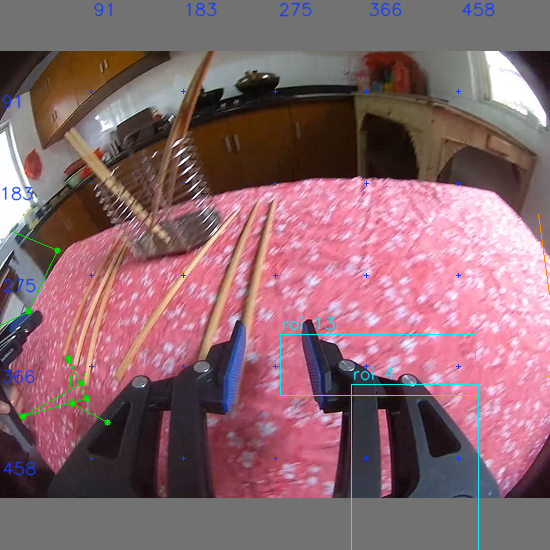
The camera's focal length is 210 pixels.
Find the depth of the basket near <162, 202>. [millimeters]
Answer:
approx. 199 mm
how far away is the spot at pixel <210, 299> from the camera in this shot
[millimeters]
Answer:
approx. 189 mm
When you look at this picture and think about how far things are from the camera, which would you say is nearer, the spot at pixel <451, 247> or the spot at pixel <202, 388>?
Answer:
the spot at pixel <202, 388>
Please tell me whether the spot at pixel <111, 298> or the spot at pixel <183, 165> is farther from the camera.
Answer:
the spot at pixel <111, 298>
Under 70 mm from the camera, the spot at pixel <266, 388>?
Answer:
nope
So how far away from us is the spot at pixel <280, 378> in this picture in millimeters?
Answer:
approx. 132 mm
